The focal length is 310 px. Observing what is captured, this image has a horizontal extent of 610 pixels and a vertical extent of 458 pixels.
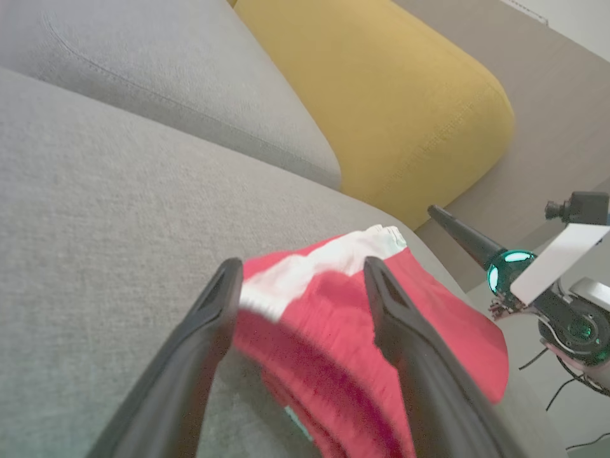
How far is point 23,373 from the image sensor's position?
9.3 cm

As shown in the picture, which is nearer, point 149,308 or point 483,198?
point 149,308

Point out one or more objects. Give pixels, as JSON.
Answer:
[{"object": "yellow cushion", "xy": [389, 96]}]

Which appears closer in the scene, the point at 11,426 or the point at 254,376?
the point at 11,426

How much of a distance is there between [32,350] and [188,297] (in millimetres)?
67

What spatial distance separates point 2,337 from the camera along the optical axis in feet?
0.313

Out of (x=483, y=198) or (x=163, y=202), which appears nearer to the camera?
(x=163, y=202)

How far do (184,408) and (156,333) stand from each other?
0.279 ft

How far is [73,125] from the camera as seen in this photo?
0.649 ft

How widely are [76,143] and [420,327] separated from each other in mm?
216

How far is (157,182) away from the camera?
8.29 inches

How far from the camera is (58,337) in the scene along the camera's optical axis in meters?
0.106

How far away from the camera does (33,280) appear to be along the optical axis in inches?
4.48

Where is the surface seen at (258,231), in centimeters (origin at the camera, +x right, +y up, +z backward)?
(-3.7, -0.2, -24.9)

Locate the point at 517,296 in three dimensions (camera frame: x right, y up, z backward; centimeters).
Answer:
(18.2, -5.8, -26.2)

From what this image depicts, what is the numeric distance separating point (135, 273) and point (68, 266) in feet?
0.089

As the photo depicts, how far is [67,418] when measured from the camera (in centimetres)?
9.2

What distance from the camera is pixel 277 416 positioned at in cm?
14.4
